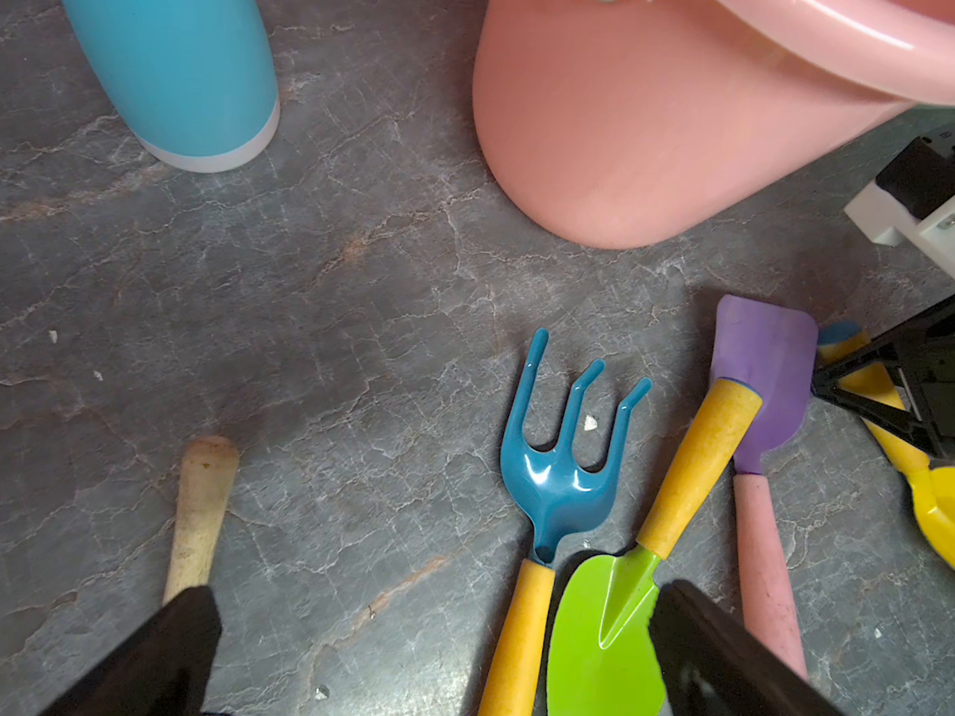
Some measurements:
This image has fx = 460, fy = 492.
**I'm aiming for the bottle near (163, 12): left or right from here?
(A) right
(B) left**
B

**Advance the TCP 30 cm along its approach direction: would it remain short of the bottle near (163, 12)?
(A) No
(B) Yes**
A

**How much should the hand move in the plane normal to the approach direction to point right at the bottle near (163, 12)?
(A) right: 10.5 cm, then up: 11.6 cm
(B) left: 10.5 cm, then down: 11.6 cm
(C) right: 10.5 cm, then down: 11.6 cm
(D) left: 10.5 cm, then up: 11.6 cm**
D

